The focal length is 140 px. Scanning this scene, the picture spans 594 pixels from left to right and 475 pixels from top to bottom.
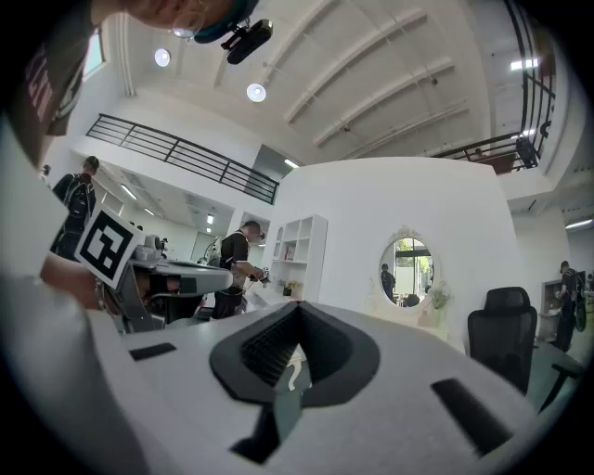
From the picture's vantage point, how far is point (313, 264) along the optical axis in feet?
5.579

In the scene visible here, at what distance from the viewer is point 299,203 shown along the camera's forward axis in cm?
283.8

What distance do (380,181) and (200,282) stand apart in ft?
5.822

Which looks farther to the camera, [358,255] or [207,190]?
[207,190]

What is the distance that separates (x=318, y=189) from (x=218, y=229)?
4705mm

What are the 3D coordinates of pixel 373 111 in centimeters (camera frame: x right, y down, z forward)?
(244.9, -401.6, 343.5)

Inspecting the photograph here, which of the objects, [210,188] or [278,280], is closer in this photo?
[278,280]

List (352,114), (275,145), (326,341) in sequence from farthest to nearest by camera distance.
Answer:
(275,145) → (352,114) → (326,341)

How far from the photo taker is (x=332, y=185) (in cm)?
211.8

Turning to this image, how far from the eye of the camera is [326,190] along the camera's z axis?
86.97 inches

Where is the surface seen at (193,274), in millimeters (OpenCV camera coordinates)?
(-118, 46, 131)

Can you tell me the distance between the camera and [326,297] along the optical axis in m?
1.576

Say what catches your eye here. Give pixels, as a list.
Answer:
- mirror (406, 272)

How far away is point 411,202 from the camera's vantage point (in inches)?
42.17

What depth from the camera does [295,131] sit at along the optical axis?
16.246ft

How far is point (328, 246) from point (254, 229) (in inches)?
38.18

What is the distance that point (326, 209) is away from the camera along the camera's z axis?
6.809 ft

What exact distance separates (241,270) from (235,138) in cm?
477.3
